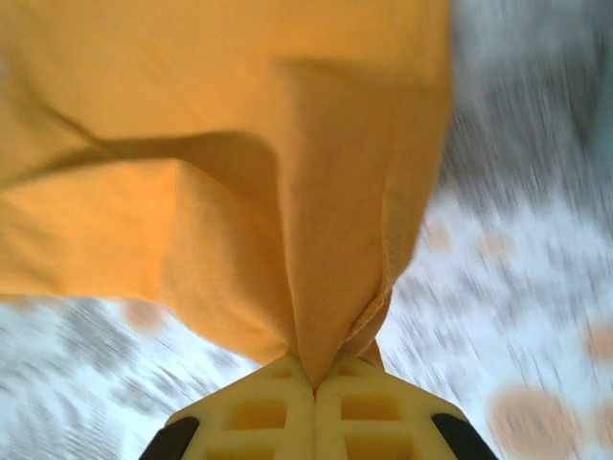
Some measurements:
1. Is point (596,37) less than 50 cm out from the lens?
Yep.
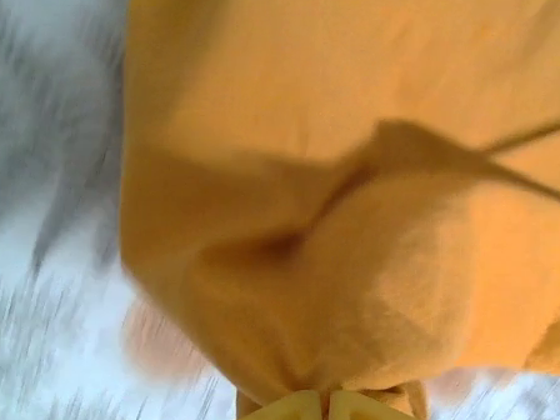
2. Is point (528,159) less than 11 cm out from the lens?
Nope.
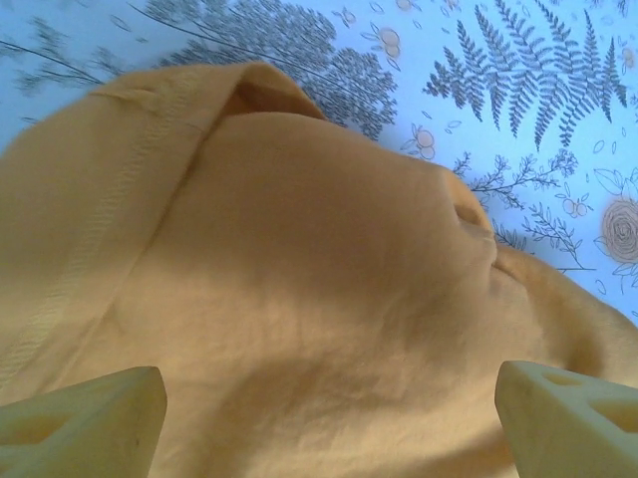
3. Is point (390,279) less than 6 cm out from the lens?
Nope.
